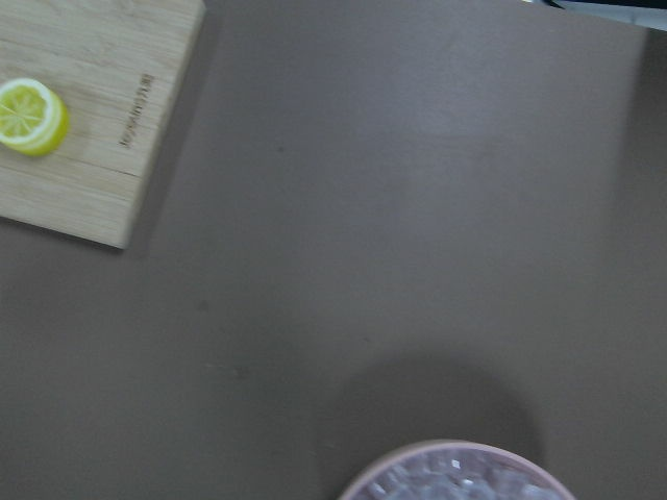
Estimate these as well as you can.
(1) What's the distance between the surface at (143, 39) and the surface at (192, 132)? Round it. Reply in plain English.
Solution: I'd say 9 centimeters.
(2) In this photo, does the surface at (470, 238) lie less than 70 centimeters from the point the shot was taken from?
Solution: yes
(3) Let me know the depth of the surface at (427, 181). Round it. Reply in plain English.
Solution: That's 44 centimeters.
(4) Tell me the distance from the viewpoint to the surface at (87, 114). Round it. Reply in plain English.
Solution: Its depth is about 43 centimeters.
